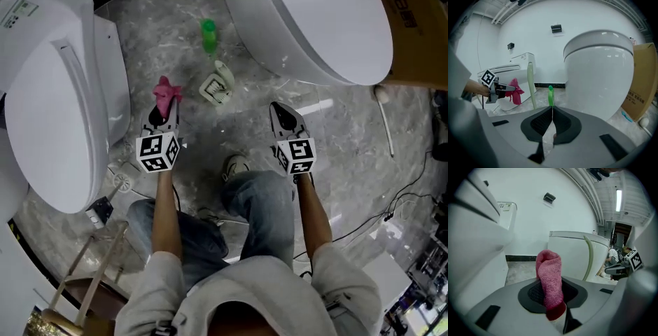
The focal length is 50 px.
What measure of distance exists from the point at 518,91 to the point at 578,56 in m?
0.344

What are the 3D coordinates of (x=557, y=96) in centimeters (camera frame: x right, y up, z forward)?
(5.1, -18.3, 65.3)

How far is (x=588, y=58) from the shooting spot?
106mm

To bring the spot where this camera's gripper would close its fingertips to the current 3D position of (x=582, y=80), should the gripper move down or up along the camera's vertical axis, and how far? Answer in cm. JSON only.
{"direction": "up", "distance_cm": 6.3}

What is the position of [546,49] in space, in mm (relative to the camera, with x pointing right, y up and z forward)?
(-112, 556, 730)

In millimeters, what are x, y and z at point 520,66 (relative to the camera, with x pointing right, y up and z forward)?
(-351, 176, 462)

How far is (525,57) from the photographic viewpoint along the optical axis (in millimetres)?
534

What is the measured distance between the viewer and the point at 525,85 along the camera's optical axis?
0.587 m

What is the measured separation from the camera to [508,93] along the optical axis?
22.9cm

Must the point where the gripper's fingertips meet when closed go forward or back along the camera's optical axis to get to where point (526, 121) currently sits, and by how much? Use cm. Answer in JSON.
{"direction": "back", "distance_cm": 5.9}

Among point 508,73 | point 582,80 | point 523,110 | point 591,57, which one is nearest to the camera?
point 591,57

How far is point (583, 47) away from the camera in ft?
0.342

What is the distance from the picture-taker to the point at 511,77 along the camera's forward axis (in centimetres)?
37.3

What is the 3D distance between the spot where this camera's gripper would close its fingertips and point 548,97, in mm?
319

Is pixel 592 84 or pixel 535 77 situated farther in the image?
pixel 535 77

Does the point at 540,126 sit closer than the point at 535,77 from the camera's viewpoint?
Yes

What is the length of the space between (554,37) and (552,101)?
926mm

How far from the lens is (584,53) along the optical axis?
0.110 m

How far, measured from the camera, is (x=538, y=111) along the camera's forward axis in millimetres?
81

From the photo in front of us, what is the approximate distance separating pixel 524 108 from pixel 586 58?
0.619 m

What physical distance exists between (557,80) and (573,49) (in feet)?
2.362

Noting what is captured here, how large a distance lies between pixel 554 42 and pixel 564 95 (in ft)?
2.791

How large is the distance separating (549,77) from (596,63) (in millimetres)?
793

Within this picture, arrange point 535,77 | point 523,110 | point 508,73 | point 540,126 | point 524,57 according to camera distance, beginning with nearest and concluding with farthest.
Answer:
point 540,126, point 508,73, point 523,110, point 524,57, point 535,77

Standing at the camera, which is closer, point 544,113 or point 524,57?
point 544,113

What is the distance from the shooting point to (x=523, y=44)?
75.5 centimetres

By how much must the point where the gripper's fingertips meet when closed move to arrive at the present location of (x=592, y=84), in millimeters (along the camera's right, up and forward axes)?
(113, 51, 9)
